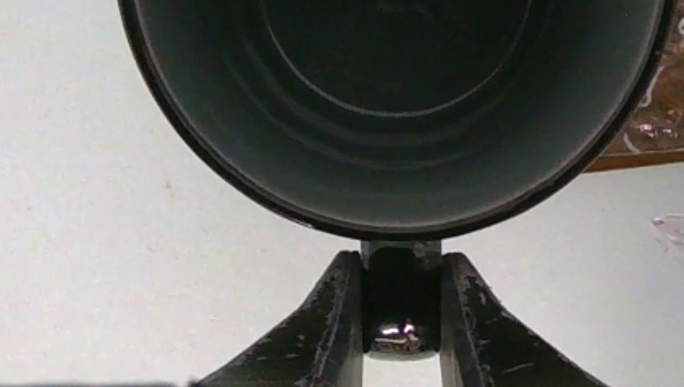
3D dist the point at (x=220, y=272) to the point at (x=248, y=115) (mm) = 121
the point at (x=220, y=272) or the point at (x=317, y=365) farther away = point at (x=220, y=272)
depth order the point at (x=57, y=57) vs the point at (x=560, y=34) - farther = point at (x=57, y=57)
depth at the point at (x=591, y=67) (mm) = 122
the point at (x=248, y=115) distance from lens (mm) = 134
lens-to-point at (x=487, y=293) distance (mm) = 113
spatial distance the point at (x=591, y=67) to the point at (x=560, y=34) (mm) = 12
